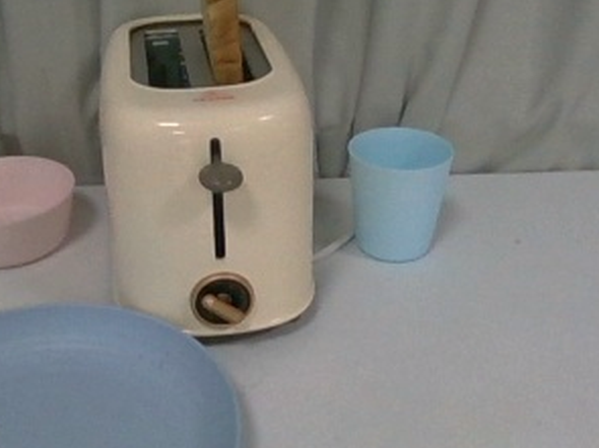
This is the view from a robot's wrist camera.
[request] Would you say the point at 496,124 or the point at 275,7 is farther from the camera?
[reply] the point at 496,124
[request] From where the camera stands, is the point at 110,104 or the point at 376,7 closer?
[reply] the point at 110,104
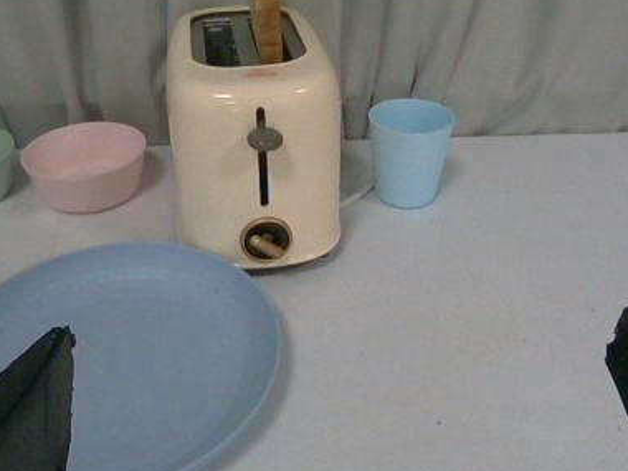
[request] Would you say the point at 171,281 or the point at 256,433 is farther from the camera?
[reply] the point at 171,281
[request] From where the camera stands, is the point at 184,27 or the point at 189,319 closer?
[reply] the point at 189,319
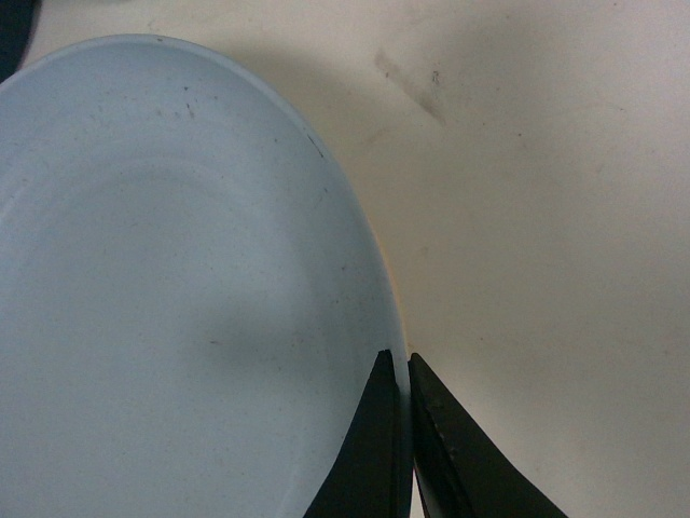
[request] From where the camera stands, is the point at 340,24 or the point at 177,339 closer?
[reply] the point at 177,339
